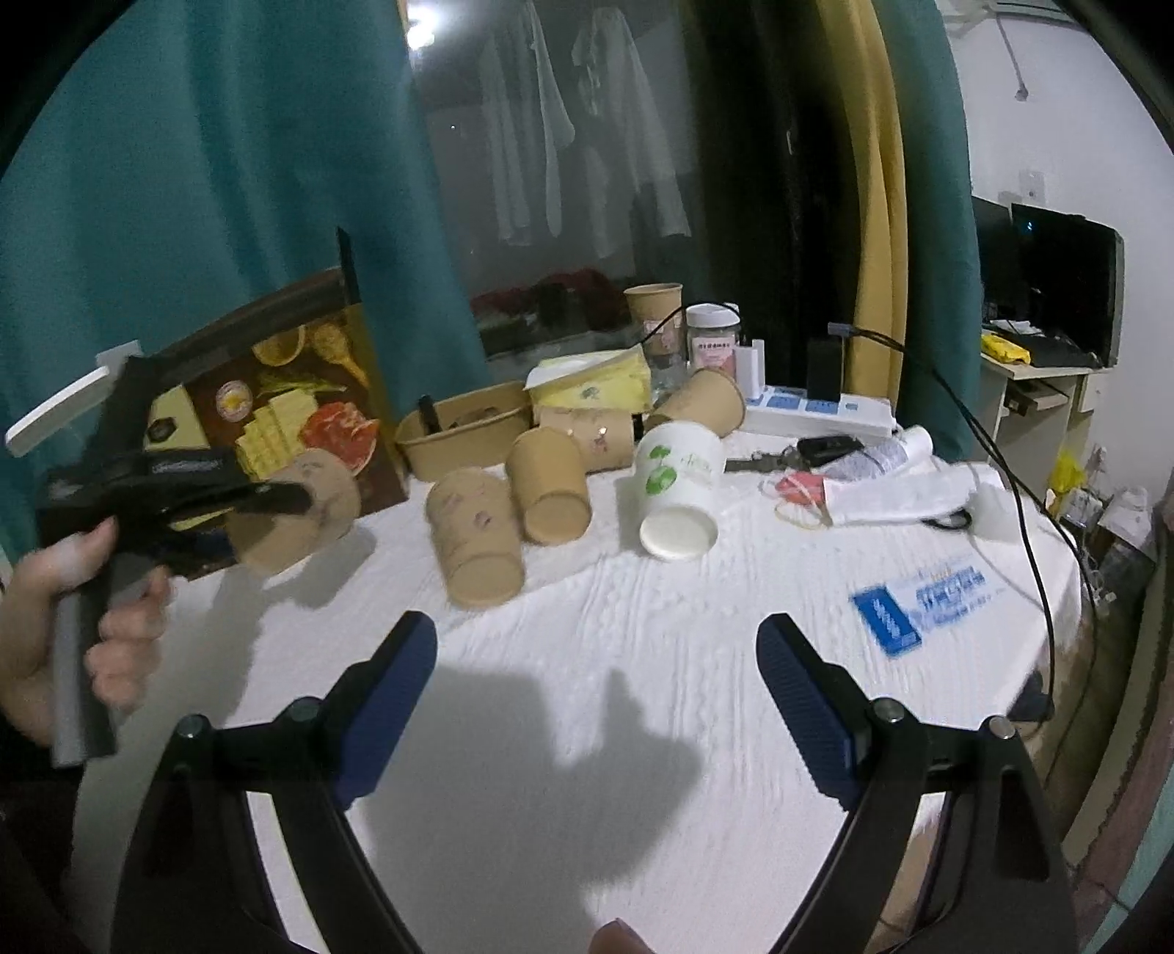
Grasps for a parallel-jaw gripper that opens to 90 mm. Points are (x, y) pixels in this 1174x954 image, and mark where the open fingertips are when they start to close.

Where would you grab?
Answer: [[622, 476], [735, 478]]

